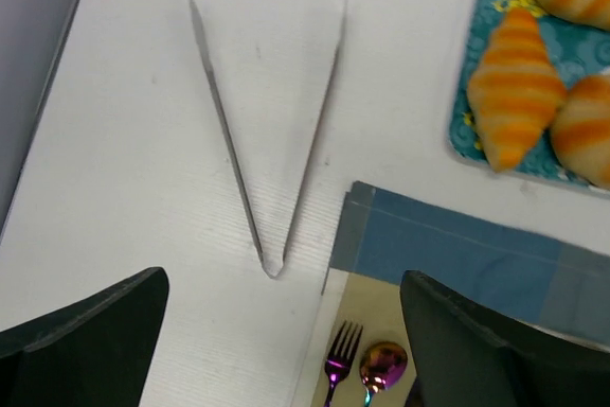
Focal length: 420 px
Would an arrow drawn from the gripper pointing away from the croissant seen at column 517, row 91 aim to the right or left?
left

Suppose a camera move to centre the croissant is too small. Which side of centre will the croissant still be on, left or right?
right

